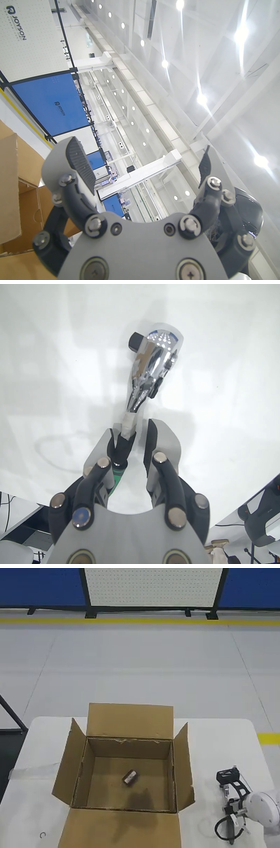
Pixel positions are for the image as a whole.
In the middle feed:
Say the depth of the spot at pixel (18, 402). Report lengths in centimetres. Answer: around 12.4 centimetres
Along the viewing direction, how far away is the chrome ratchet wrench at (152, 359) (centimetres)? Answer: around 7.8 centimetres
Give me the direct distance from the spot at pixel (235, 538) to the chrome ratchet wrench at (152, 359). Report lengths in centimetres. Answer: around 238.1 centimetres
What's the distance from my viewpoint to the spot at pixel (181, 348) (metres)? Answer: around 0.093 metres
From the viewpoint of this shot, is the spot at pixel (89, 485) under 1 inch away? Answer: no
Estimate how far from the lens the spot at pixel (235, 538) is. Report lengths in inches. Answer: around 59.6 inches
